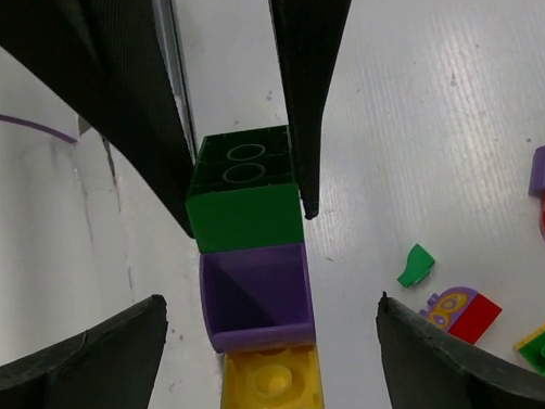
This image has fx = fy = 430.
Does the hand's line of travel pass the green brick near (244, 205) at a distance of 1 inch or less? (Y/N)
N
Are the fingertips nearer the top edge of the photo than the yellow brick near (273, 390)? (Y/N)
Y
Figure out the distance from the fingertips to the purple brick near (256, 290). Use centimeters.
2.2 centimeters
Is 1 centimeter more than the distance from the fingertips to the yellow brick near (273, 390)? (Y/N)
N
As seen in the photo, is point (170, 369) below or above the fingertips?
below
